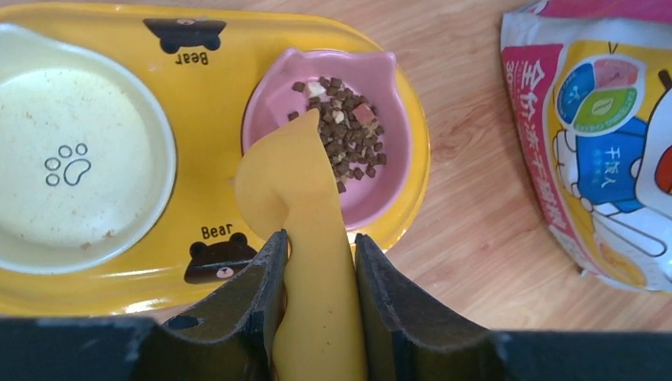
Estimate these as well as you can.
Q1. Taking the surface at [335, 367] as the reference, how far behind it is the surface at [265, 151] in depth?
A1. Estimated 9.1 cm.

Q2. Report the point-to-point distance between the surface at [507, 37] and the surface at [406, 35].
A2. Roughly 9.7 cm in a straight line.

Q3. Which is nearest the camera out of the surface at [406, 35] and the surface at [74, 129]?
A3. Should be the surface at [74, 129].

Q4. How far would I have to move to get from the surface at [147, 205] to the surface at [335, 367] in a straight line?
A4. 19.4 cm

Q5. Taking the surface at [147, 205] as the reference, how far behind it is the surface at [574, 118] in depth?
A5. It's 5.7 cm deeper.

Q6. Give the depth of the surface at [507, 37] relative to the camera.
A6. Roughly 38.4 cm.

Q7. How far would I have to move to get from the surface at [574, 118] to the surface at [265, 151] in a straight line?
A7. Approximately 24.3 cm.

